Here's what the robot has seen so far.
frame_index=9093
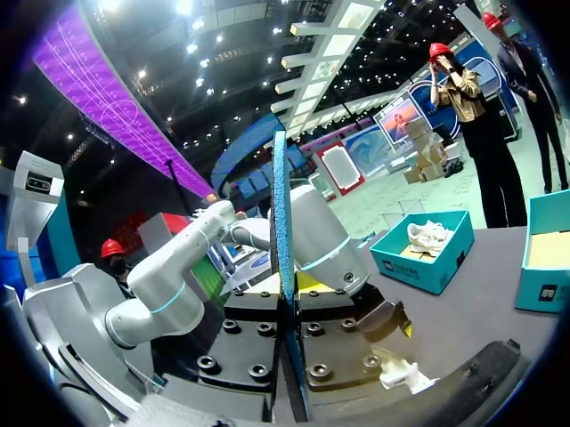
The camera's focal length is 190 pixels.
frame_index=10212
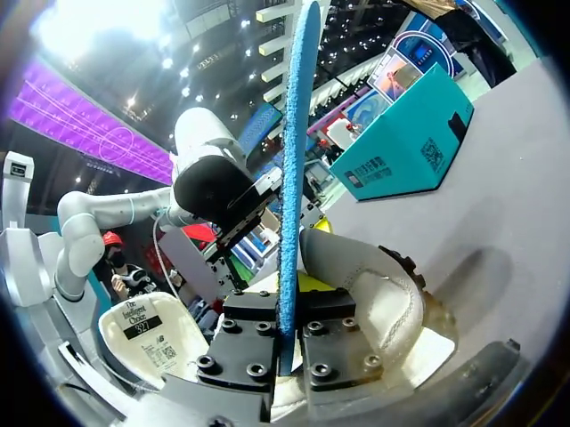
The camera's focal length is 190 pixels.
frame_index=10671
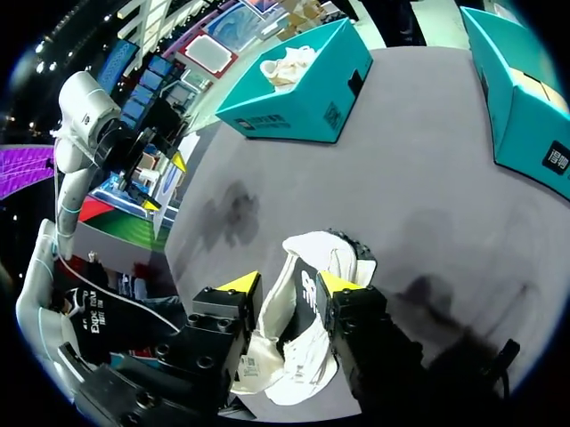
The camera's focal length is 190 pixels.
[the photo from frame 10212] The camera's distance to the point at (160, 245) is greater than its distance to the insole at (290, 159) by 4.58 meters.
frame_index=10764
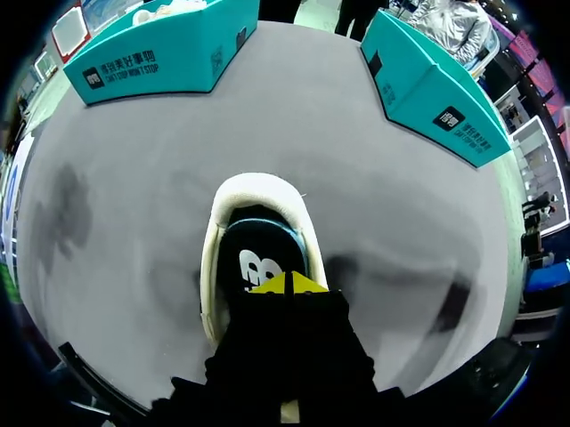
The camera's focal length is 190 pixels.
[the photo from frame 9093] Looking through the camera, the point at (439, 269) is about 0.41 meters away.
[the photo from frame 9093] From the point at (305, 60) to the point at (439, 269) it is 7.36 meters.
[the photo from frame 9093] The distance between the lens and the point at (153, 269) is 0.30 meters.
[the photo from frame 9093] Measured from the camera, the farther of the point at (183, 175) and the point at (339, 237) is the point at (183, 175).
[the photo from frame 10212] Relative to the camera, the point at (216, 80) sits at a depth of 5.17 meters.
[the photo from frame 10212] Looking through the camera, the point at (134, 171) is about 5.30 meters away.
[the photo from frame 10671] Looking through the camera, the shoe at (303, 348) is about 0.14 meters away.
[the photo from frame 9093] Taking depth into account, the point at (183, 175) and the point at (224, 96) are 3.73 meters apart.
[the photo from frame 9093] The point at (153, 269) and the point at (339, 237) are 0.37 meters apart.
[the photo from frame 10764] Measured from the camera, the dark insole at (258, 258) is 0.11 meters away.
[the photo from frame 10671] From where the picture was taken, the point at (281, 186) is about 0.40 meters away.
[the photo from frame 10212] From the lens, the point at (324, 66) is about 6.70 meters away.
